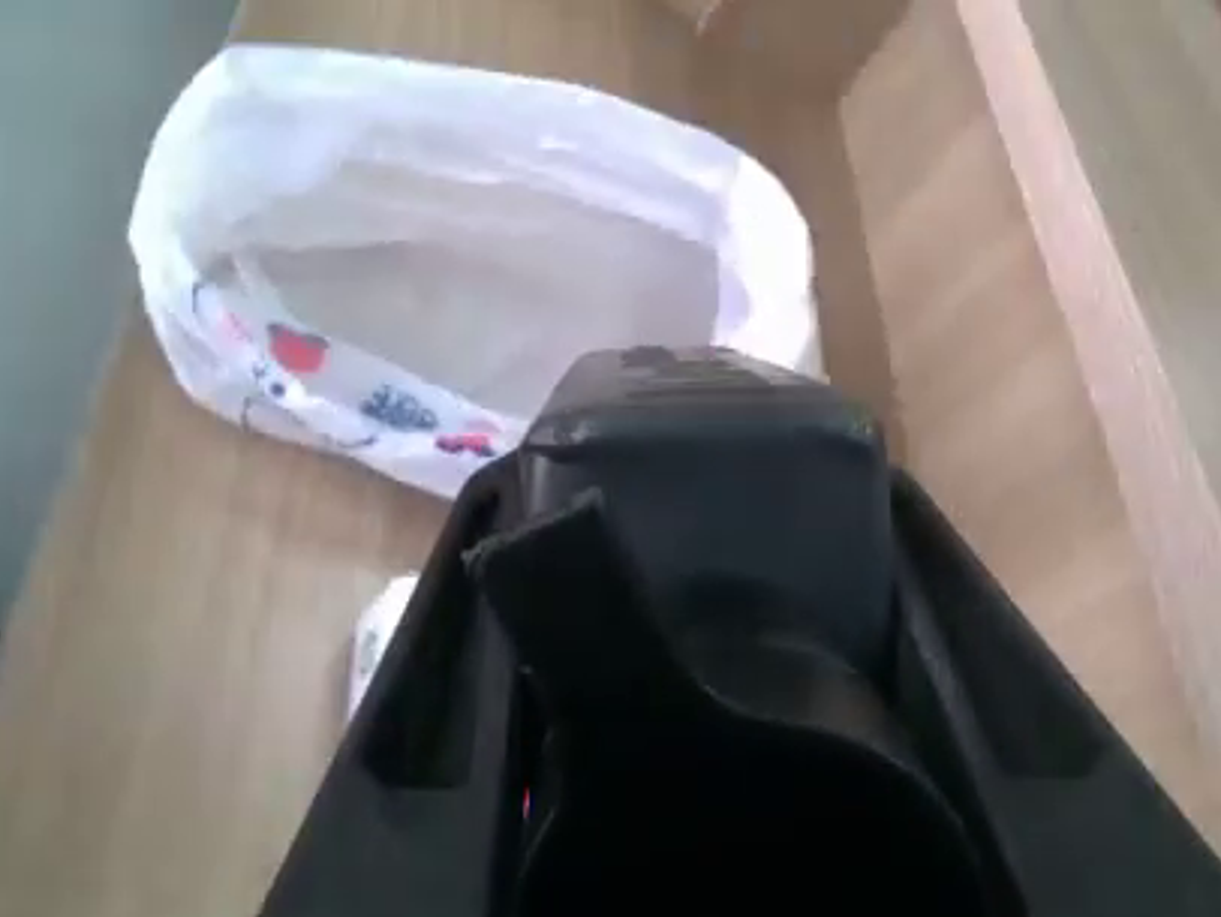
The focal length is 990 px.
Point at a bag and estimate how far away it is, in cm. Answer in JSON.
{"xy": [416, 226], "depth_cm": 54.5}
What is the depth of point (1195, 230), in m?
0.371
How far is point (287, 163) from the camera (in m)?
0.470
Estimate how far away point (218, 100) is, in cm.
43.1
